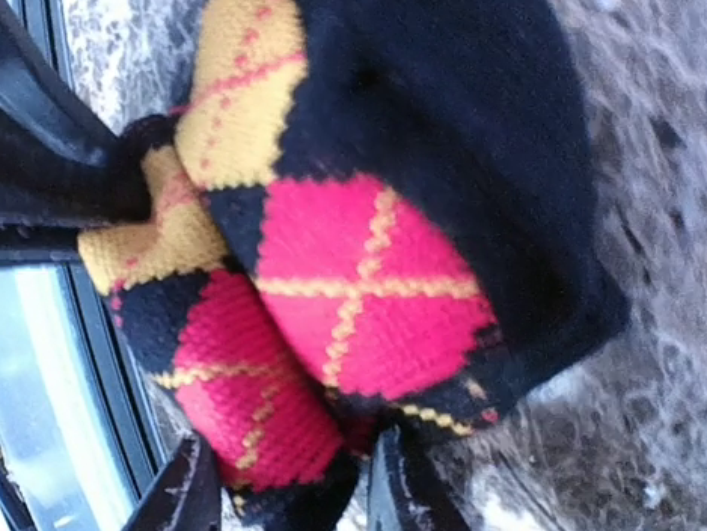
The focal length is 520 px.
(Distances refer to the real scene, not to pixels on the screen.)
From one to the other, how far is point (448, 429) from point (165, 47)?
10.3 centimetres

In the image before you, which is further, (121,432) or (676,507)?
(121,432)

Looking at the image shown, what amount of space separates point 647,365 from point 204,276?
0.068m

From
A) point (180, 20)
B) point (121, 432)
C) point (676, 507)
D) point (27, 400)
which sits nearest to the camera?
point (676, 507)

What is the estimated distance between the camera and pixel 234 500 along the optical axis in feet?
0.256

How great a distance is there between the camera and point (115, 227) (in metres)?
0.087

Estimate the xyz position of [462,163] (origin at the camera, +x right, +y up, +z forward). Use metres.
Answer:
(0.014, 0.013, 0.065)

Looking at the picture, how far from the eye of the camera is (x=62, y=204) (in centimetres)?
7.4

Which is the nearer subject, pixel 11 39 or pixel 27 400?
pixel 11 39

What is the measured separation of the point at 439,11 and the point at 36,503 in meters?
0.563

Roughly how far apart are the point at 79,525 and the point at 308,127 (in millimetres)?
354

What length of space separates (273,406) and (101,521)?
9.38 inches

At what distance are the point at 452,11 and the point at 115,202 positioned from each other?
6.5 cm

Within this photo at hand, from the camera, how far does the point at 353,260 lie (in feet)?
0.224

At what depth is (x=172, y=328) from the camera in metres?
0.079

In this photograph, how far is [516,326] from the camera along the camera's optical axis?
0.064 m

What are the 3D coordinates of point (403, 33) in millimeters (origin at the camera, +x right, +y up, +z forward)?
(7, 31, 66)

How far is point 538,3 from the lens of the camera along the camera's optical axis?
59mm

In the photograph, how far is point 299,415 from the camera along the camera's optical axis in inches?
3.13

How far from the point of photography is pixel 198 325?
0.078m

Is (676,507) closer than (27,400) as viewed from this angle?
Yes

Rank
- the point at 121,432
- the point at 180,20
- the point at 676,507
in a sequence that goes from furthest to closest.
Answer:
the point at 121,432 > the point at 180,20 > the point at 676,507

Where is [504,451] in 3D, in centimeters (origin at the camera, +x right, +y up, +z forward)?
(2.5, -3.0, 7.8)
